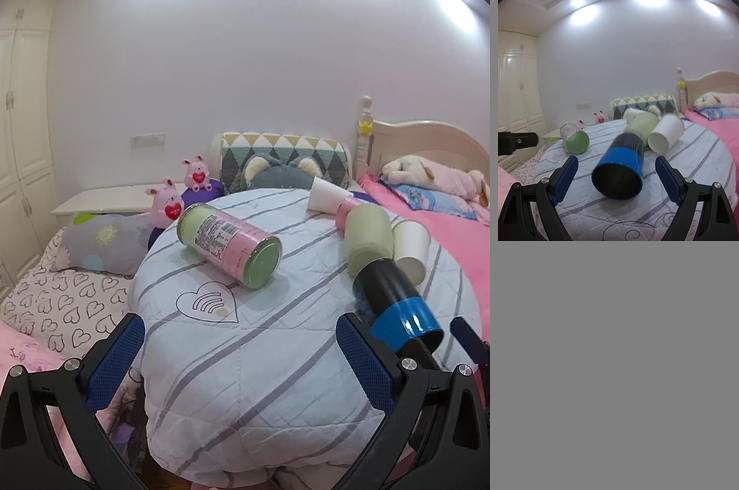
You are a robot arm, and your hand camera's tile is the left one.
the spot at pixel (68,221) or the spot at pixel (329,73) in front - the spot at pixel (329,73)
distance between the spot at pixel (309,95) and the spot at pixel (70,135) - 165 cm
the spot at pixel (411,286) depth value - 18 cm
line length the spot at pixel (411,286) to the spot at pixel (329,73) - 130 cm
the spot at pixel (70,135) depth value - 122 cm
